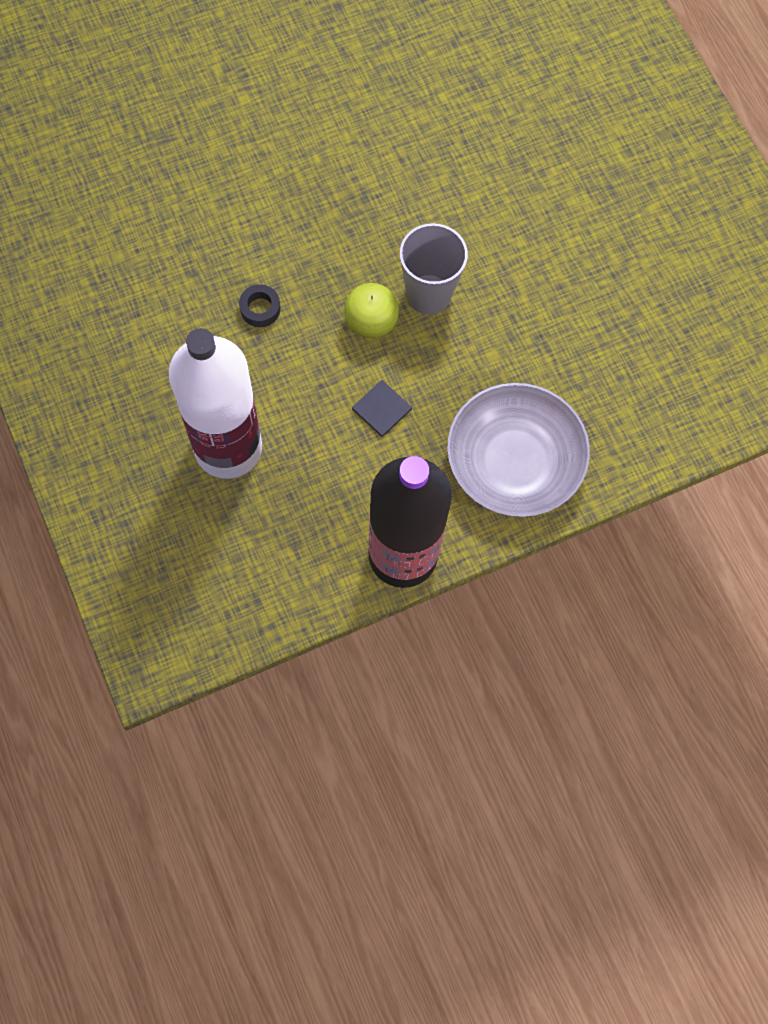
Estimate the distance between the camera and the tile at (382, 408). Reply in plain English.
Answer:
From where the picture was taken, the tile at (382, 408) is about 1.64 meters away.
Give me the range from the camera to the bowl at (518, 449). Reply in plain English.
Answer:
The scene depth at the bowl at (518, 449) is 1.63 meters.
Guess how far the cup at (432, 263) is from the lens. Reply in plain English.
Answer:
The distance from the camera to the cup at (432, 263) is 1.68 meters.
